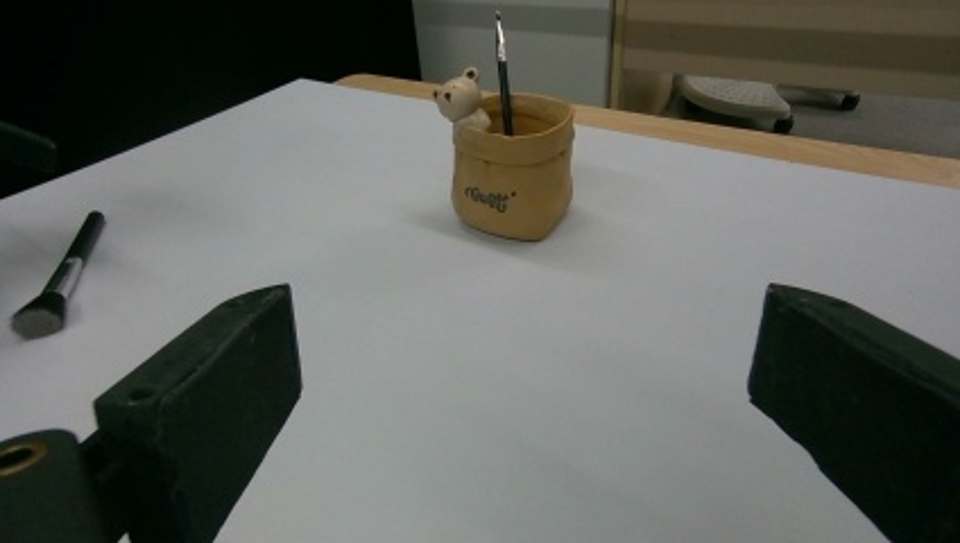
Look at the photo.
[request] Is the small tan pot at column 510, row 193 thinner than 0.04 m in width? Write 1 for yes and 0 for no.
[reply] 0
[request] Should the brush at column 37, row 322 go down or up in the frame in order to reach the small tan pot at column 510, row 193?
[reply] up
[request] Work out the camera-relative left/right, up/down and forward/back move that takes the small tan pot at column 510, row 193 to the spot where the thin paintbrush at column 501, row 41 is.
[reply] 0.004 m left / 0.111 m up / 0.033 m forward
[request] The small tan pot at column 510, row 193 doesn't move. Which way, right or left, does the brush at column 37, row 322 need to travel in the image to reach it?
[reply] right
